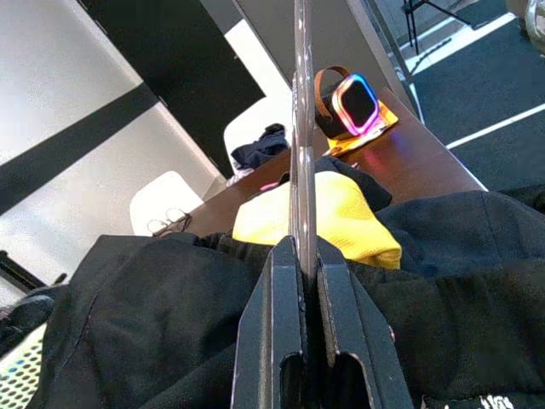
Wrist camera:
Operator: closest to cam between point (298, 331) and point (370, 237)?
Robot: point (298, 331)
Operator: Between point (226, 257) and point (124, 322), which is further from where the shot was taken?
Robot: point (226, 257)
Operator: Figure out the depth difference between point (270, 101) and the closer point (312, 353)
Round it.
Robot: 114 centimetres
Operator: Camera distance of point (499, 355)? Round it.
Robot: 14 centimetres
